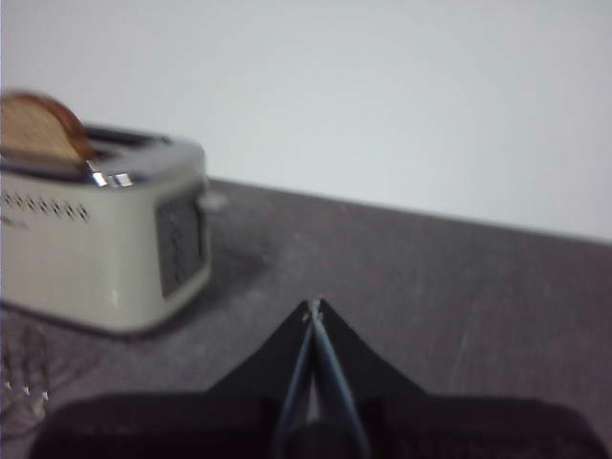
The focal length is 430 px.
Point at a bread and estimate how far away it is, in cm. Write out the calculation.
Position in the image: (41, 128)
Endpoints: (45, 157), (51, 99)
Size in the image = √((51 - 45)² + (157 - 99)²) = 58 px
Physical size ≈ 5.2 cm
Depth = focal length × physical size / size in the image = 430 × 5.2 / 58 = 38.6 cm
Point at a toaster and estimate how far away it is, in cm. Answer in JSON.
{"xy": [105, 246], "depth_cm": 37.9}
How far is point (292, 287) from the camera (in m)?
0.543
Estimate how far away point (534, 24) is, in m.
0.637
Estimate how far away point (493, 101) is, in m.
0.692
